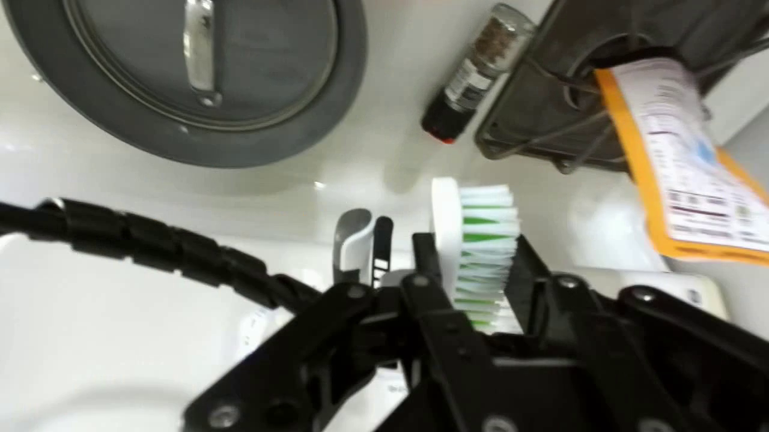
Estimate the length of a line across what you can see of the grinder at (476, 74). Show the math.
Actual span ≈ 3.3 cm
Endpoints: (460, 63), (493, 85)
Apparent span = √((493 − 460)² + (85 − 63)²) = 40 px
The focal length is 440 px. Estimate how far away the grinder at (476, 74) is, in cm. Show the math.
Distance from the camera = focal length × actual span ÷ apparent span = 440 × 3.3 ÷ 40 = 36.3 cm
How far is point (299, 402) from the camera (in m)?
0.084
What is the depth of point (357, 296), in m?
0.117
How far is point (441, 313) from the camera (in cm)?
10.3
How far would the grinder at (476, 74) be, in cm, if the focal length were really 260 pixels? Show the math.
Distance from the camera = focal length × actual span ÷ apparent span = 260 × 3.3 ÷ 40 = 21.4 cm
